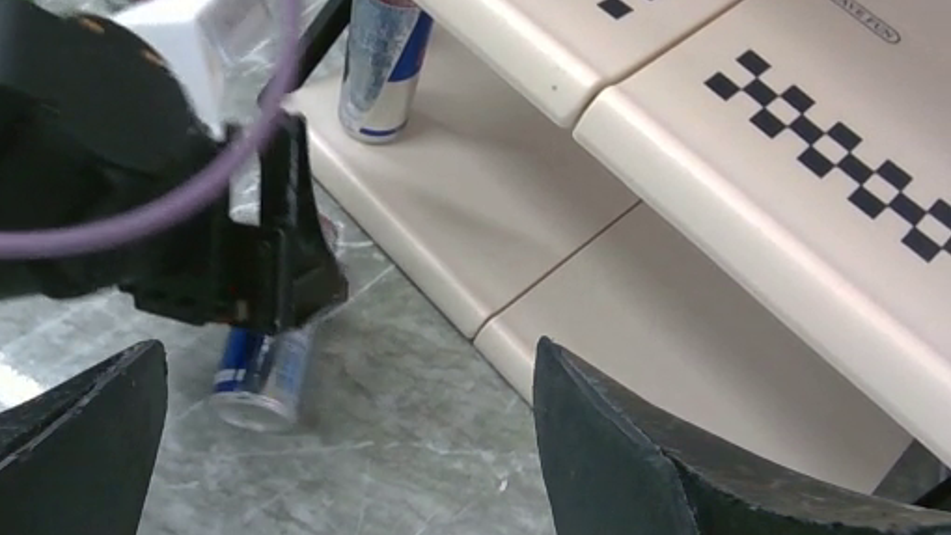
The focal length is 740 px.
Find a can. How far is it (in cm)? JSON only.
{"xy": [388, 34], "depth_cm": 44.8}
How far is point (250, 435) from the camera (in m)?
0.444
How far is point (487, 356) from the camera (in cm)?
47.8
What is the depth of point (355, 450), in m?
0.446
